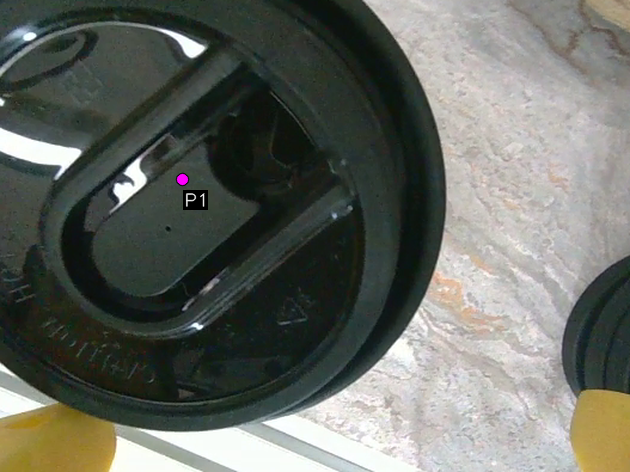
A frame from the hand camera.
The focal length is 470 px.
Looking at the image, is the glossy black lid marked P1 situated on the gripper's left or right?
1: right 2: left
2

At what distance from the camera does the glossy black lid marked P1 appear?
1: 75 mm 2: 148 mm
1

